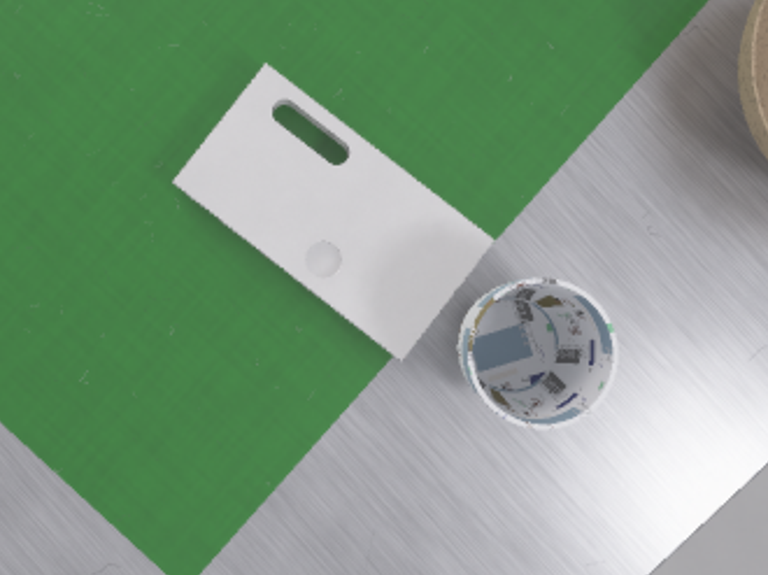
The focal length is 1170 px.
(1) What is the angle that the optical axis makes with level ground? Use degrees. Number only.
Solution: 85
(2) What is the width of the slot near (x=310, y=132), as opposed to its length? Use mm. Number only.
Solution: 11
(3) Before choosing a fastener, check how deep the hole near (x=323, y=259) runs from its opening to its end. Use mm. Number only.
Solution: 3
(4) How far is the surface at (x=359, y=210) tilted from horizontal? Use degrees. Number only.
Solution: 0
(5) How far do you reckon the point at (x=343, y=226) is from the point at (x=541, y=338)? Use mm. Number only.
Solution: 97
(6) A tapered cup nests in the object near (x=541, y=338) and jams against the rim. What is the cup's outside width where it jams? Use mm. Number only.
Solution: 52
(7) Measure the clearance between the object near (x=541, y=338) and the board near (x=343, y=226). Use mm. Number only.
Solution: 9
